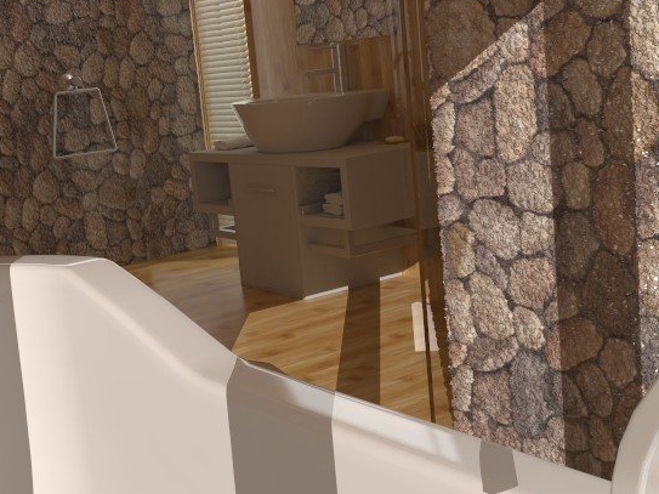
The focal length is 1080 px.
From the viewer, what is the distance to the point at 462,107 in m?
2.29

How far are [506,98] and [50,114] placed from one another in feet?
10.9

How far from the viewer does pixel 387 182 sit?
13.2ft

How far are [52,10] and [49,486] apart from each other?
150 inches

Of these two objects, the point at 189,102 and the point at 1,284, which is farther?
the point at 189,102

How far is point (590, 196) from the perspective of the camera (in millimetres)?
2067

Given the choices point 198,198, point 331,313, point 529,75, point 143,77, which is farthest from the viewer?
point 143,77

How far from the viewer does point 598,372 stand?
213cm

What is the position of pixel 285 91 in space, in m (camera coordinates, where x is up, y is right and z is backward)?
(0.71, -0.20, -4.96)

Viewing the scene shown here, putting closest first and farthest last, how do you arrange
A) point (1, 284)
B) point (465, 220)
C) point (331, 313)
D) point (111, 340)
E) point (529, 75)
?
point (111, 340) < point (1, 284) < point (529, 75) < point (465, 220) < point (331, 313)

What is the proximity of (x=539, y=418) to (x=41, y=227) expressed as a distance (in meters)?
3.35

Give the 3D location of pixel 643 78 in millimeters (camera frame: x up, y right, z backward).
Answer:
(295, 550, -1926)

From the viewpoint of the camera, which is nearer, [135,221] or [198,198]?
[198,198]

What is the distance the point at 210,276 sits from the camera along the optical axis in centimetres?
489

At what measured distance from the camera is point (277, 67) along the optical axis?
4981mm

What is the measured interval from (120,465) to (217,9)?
13.5 feet

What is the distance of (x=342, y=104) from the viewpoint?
4.18m

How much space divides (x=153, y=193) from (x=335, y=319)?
185 centimetres

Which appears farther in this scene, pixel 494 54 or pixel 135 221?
pixel 135 221

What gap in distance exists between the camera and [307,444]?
3.59ft

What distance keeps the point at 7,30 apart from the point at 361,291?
2063 mm

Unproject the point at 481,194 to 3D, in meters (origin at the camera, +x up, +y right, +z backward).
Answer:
(0.11, 0.32, -2.30)

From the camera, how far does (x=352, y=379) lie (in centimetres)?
318
